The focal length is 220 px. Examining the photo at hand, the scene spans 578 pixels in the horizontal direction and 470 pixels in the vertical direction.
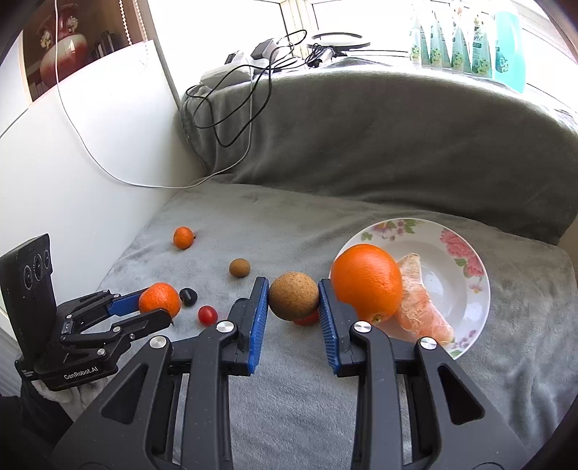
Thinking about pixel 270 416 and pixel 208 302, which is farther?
pixel 208 302

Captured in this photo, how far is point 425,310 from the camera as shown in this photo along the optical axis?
164mm

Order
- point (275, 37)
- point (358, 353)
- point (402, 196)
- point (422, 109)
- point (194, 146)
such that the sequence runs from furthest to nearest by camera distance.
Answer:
point (275, 37) > point (194, 146) > point (402, 196) > point (422, 109) > point (358, 353)

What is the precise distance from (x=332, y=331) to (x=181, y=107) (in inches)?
21.02

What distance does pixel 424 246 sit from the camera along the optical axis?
9.02 inches

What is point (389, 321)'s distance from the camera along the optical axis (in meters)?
0.185

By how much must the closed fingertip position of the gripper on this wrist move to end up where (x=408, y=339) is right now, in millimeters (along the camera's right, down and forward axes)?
(109, 67, 38)

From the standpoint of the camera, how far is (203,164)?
52.0 cm

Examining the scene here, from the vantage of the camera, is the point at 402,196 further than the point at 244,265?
Yes

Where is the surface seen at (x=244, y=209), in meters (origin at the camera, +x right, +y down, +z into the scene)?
(-0.079, -0.032, 0.377)

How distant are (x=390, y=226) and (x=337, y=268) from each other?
10.7 centimetres

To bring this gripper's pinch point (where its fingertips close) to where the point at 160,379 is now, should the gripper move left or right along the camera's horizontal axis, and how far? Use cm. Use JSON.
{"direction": "left", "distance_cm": 4.1}

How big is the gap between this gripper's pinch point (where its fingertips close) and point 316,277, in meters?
0.132

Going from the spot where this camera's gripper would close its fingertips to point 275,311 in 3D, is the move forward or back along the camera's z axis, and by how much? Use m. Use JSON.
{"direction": "back", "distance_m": 0.020}

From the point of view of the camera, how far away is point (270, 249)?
30.2cm

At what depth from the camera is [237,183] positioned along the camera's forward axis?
1.544 ft

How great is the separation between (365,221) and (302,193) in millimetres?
123

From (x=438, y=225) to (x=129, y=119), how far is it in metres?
0.560

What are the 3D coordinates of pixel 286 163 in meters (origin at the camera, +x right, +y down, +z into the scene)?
(-0.007, -0.114, 0.383)

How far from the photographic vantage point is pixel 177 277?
0.301 meters

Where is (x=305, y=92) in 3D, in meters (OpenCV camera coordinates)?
(0.022, -0.196, 0.278)

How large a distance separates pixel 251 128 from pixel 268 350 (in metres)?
0.352

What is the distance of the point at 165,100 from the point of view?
0.381m

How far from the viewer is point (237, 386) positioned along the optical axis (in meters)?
0.175

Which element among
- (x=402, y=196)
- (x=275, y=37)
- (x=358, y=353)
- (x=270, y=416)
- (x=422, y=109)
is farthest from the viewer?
(x=275, y=37)

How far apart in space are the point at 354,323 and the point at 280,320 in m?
0.162

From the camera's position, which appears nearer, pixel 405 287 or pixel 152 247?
pixel 405 287
